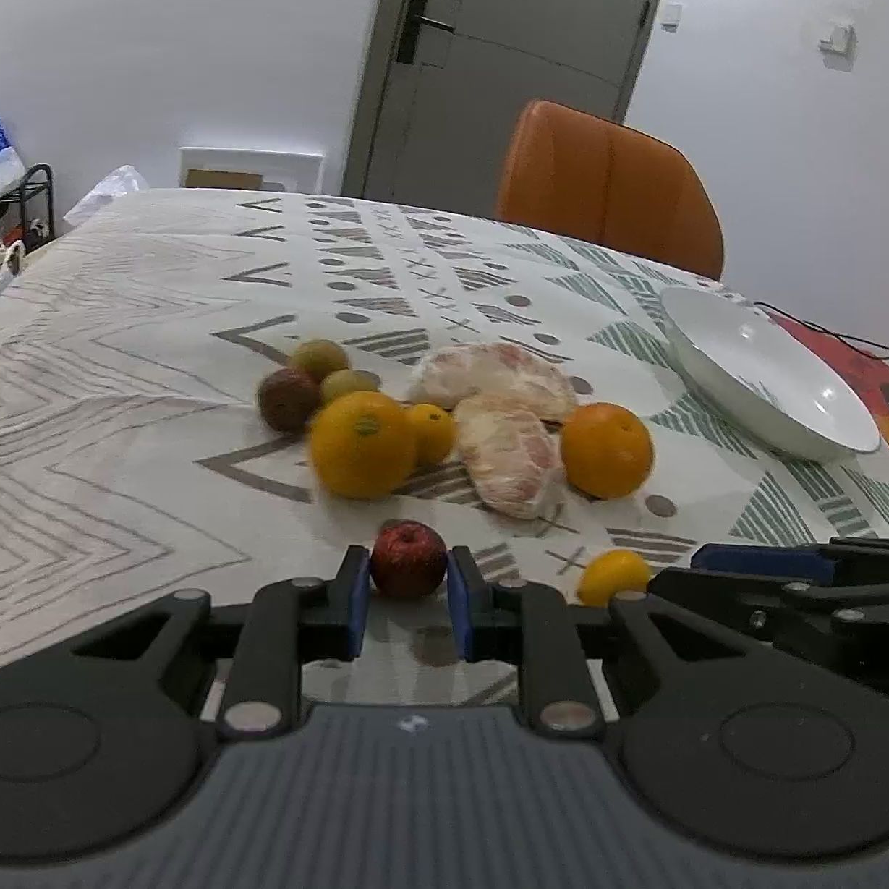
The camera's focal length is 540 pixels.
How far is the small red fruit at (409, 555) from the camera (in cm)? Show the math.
Actual size ≈ 2.4 cm
Edges: (409, 519), (409, 600)
Size in pixels = 600 − 519 = 81 px
Distance = focal length × actual size / size in pixels = 540 × 2.4 / 81 = 16.0 cm
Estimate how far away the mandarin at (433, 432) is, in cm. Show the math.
Actual size ≈ 2.4 cm
Edges: (428, 404), (439, 464)
Size in pixels = √((439 − 428)² + (464 − 404)²) = 61 px
Distance = focal length × actual size / size in pixels = 540 × 2.4 / 61 = 21.2 cm
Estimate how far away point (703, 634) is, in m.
0.077
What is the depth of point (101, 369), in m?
0.218
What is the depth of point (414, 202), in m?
1.668
